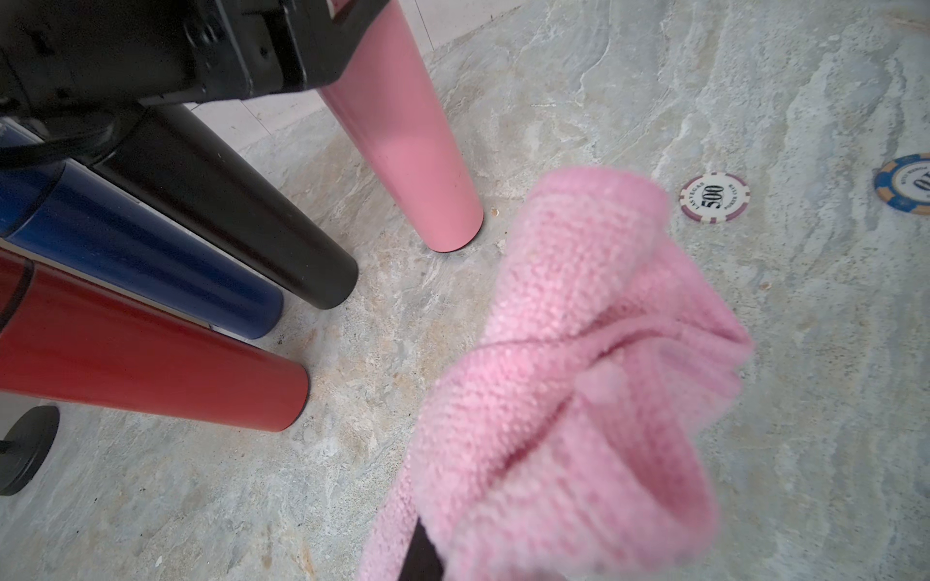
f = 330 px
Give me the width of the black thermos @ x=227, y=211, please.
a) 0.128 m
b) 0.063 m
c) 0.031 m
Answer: b
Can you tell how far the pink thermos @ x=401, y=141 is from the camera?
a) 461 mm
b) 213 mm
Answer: b
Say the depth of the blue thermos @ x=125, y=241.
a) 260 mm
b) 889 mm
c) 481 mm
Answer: a
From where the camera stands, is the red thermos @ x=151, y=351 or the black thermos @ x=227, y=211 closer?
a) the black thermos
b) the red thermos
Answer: b
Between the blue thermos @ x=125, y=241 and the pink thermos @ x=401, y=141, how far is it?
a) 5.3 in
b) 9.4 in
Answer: b
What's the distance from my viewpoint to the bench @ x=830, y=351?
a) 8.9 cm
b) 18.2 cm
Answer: b
